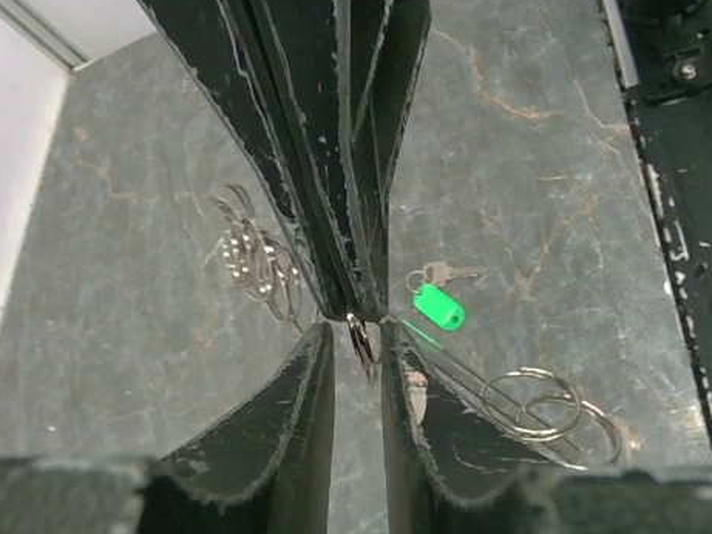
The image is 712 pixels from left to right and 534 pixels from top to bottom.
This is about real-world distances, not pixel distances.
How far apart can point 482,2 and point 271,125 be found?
0.60 meters

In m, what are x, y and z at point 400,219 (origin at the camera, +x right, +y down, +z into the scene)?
(0.039, -0.041, 0.579)

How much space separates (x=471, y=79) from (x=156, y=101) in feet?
1.37

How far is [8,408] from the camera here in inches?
27.74

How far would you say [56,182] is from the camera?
0.85 meters

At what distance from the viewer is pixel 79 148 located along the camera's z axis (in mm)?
865

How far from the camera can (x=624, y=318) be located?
1.494 ft

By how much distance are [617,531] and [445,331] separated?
0.49m

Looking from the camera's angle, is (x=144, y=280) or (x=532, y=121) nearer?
(x=532, y=121)

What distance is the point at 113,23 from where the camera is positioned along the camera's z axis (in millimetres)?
932

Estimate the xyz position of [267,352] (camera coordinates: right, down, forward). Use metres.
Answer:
(-0.076, 0.074, 0.582)

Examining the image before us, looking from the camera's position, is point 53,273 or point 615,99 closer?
point 615,99

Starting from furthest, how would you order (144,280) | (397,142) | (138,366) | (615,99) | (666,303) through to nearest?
(144,280), (138,366), (615,99), (666,303), (397,142)

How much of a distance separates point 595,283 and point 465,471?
1.417 ft

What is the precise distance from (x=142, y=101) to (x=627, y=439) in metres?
0.69

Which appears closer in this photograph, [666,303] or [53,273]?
[666,303]

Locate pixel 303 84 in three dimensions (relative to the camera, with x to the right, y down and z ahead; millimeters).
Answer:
(-9, -32, 115)

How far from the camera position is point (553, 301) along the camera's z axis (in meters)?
0.48

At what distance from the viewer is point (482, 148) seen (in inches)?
22.54

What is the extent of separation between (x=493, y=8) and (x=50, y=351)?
0.58 metres

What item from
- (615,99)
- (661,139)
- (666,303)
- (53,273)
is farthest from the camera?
(53,273)

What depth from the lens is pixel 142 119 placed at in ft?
2.71

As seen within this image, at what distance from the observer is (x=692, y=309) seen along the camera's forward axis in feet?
1.44
